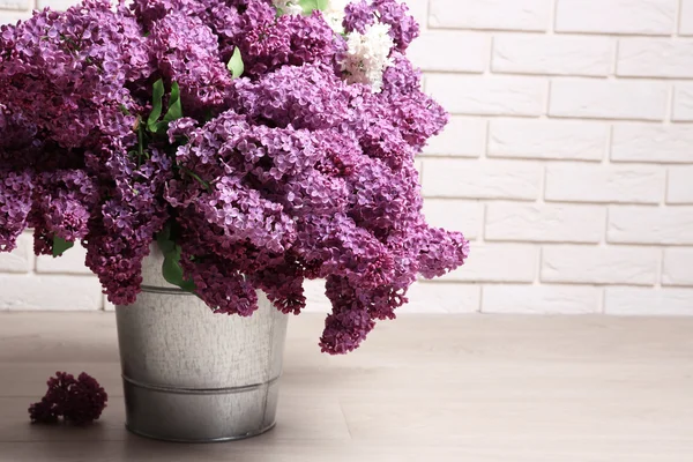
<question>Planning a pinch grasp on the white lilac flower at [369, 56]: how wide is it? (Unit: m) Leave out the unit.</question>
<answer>0.07</answer>
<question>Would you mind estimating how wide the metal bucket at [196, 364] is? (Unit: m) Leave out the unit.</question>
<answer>0.22</answer>
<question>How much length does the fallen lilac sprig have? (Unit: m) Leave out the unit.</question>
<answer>0.10</answer>
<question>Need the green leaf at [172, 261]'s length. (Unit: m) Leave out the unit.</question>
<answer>0.07</answer>
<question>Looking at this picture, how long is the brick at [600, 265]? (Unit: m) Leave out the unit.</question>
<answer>0.21</answer>
